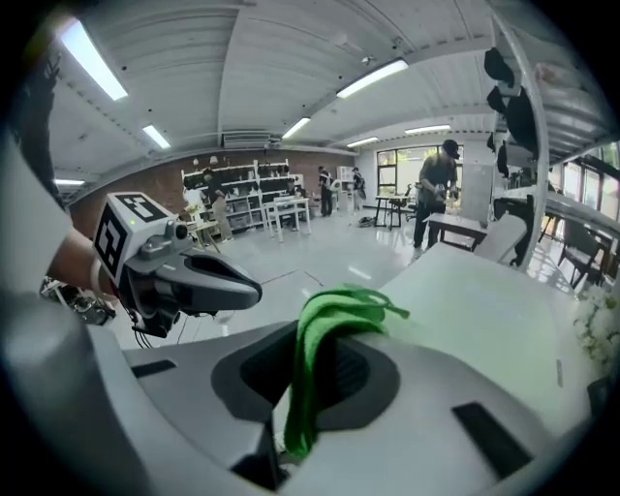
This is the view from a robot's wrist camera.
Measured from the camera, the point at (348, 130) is 3.66 m away.
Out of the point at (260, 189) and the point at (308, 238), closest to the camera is the point at (308, 238).
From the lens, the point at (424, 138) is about 3.39 m away.
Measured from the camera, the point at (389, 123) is 2.82 m away.
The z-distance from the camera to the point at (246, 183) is 3.72 m.
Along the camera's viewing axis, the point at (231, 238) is 3.45 m out.
